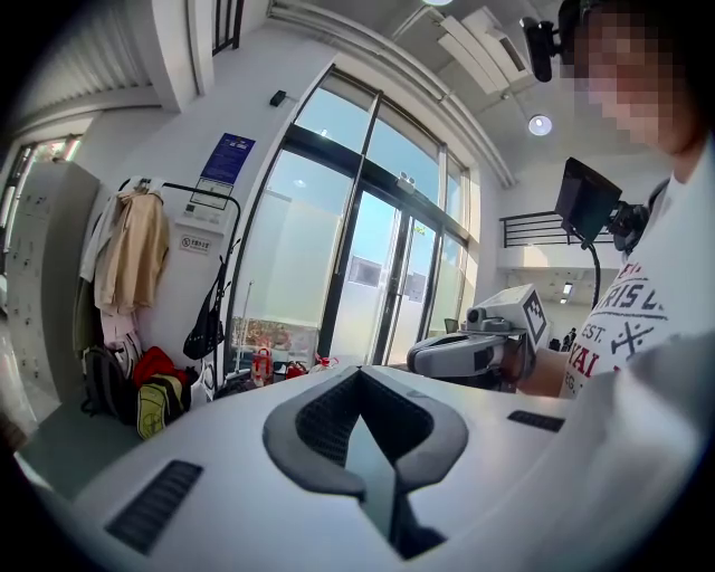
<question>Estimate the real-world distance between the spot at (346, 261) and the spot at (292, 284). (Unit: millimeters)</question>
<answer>Looks like 660 mm.</answer>
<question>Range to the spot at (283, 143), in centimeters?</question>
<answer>The depth is 146.2 cm.</answer>
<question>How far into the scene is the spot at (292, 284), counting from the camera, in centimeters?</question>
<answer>171.7 cm, roughly.</answer>
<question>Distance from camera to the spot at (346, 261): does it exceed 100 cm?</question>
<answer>yep</answer>
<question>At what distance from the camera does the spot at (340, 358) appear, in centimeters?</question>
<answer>Around 198.1 cm.</answer>
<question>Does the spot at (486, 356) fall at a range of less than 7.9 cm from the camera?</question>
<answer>nope</answer>
